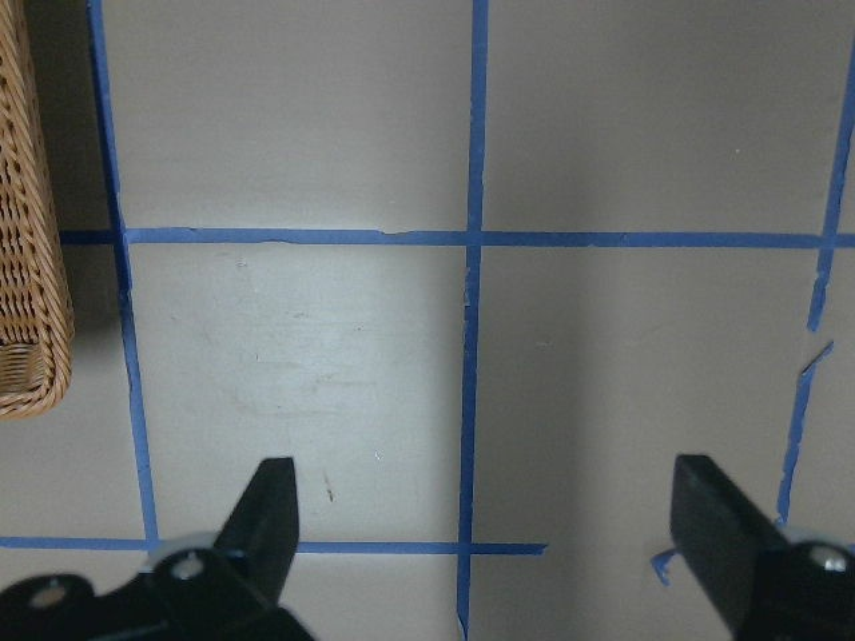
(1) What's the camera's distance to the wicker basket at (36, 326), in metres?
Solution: 0.416
